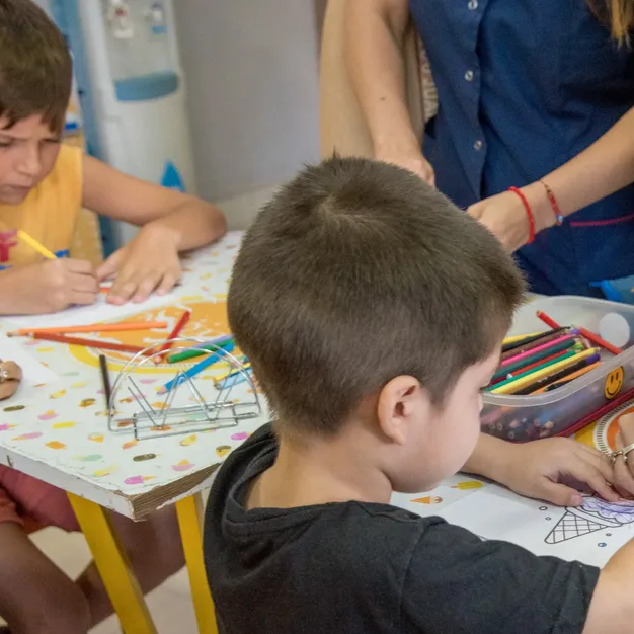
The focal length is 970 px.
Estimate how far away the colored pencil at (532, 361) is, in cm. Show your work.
Opposite edges: (489, 383), (587, 346)
Actual size across the line of sight ≈ 11.8 cm
Size in pixels = √((587 - 489)² + (383 - 346)²) = 105 px
Distance from the camera = focal length · actual size / size in pixels = 970 · 11.8 / 105 = 109.0 cm
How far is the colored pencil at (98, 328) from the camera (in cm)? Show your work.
Opposite edges: (8, 333), (167, 324)
Actual size across the line of sight ≈ 22.5 cm
Size in pixels = √((167 - 8)² + (333 - 324)²) = 159 px
Distance from the camera = focal length · actual size / size in pixels = 970 · 22.5 / 159 = 137.3 cm
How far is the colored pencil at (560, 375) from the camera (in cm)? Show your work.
Opposite edges: (517, 395), (599, 355)
Actual size across the line of sight ≈ 10.0 cm
Size in pixels = √((599 - 517)² + (395 - 355)²) = 91 px
Distance from the camera = focal length · actual size / size in pixels = 970 · 10.0 / 91 = 106.6 cm
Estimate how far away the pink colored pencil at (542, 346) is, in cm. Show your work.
Opposite edges: (500, 363), (574, 332)
Actual size across the line of sight ≈ 9.3 cm
Size in pixels = √((574 - 500)² + (363 - 332)²) = 80 px
Distance from the camera = focal length · actual size / size in pixels = 970 · 9.3 / 80 = 112.8 cm
